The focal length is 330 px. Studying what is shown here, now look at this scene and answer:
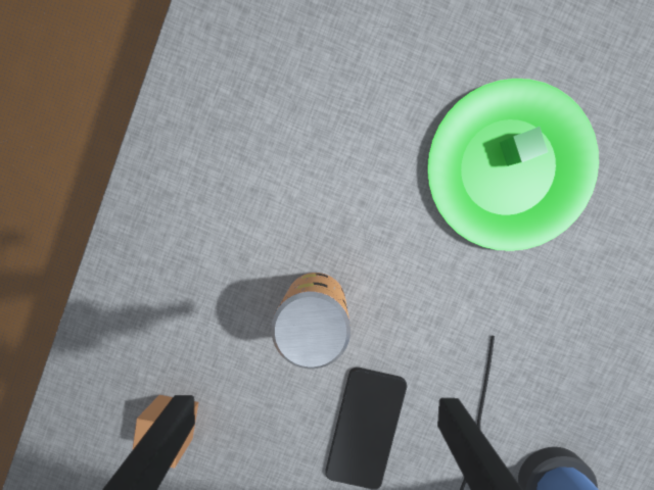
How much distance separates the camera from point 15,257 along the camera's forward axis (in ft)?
3.43

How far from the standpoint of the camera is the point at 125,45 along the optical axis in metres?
0.98

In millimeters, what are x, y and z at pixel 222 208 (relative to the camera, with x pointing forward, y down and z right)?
(398, -44, -128)

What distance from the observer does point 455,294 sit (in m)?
0.41

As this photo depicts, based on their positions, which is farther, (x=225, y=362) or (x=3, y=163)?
(x=3, y=163)

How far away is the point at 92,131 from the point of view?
1008 millimetres

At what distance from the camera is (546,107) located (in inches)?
14.69

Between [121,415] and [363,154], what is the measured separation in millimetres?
457

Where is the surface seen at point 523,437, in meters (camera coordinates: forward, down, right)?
(0.421, 0.249, 0.255)

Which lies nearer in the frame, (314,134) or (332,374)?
(314,134)

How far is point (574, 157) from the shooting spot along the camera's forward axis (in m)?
0.38

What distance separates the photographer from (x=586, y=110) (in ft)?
1.26

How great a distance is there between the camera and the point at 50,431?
42.7cm

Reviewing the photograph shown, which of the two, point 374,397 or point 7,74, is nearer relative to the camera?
point 374,397

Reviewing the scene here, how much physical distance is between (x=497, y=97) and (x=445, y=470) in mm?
469

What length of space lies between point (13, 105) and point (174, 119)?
3.391 feet

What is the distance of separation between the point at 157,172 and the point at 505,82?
41.9 centimetres
